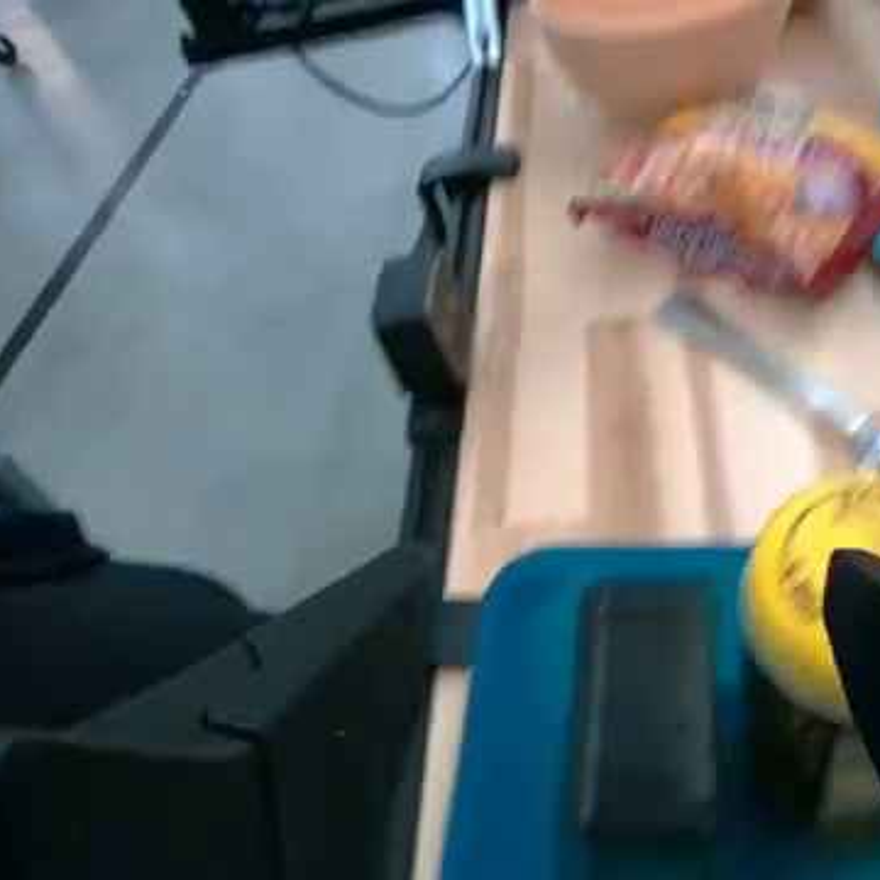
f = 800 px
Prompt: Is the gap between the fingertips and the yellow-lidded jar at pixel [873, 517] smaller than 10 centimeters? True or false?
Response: true

